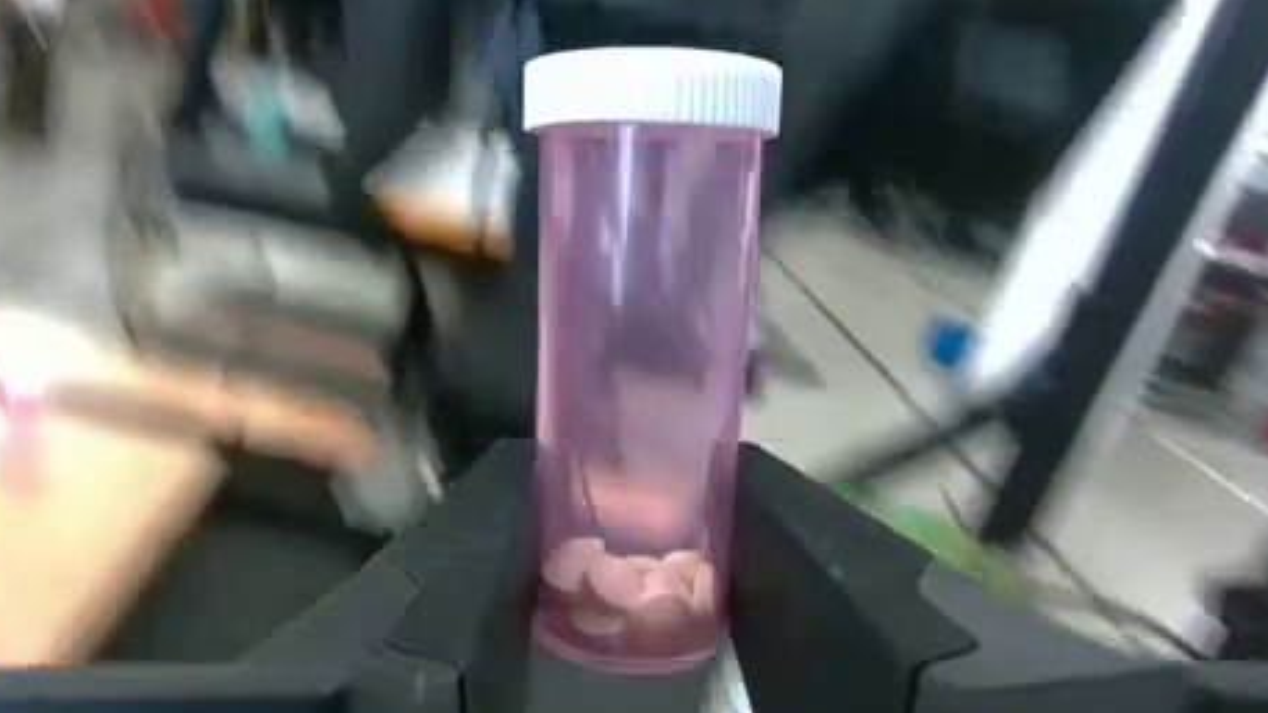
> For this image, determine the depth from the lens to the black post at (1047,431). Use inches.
That's 23.0 inches.
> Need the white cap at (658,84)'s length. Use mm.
Roughly 24 millimetres.
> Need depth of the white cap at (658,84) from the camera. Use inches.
Roughly 3.1 inches from the viewpoint.
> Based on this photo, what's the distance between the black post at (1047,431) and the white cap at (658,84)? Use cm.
Somewhere around 60.4 centimetres.
